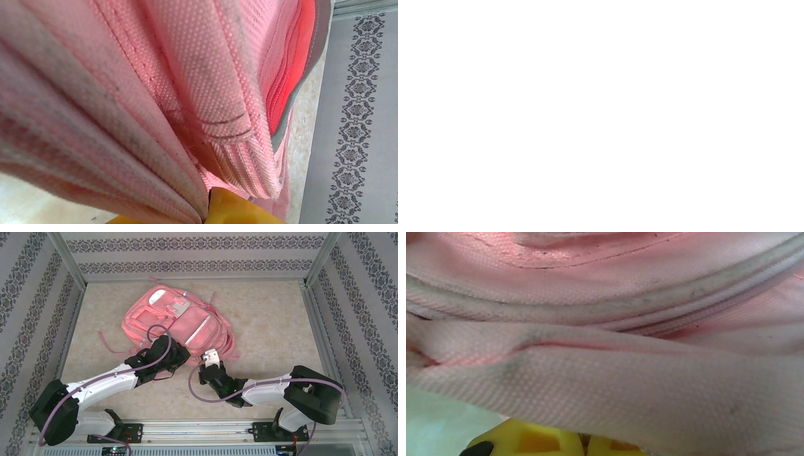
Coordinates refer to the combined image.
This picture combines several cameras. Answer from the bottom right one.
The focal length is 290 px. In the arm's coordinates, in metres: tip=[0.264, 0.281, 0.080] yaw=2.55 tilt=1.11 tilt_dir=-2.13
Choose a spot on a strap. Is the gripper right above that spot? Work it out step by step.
Strap: at (644, 394)
Where the gripper would land: (588, 410)
Error right in the picture ≈ 0.013 m
Error up in the picture ≈ -0.009 m (measured in the arm's xy plane; from this camera angle, the point appears above the landing spot)
Picture right, in the arm's axes = (cos(yaw), sin(yaw)) = (cos(2.55), sin(2.55)) = (-0.830, 0.558)
Picture up, in the arm's axes = (-sin(yaw), cos(yaw)) = (-0.558, -0.830)
Move = error right · picture right + error up · picture up = 0.013 · (-0.830, 0.558) + (-0.009) · (-0.558, -0.830) = (-0.006, 0.015) m
New position = tip + move = (0.264, 0.281) + (-0.006, 0.015) = (0.258, 0.296) m
Length of the move = √((-0.006)² + 0.015²) = 0.016 m
Lined up (within 0.02 m)? 0.016 < 0.02, so yes
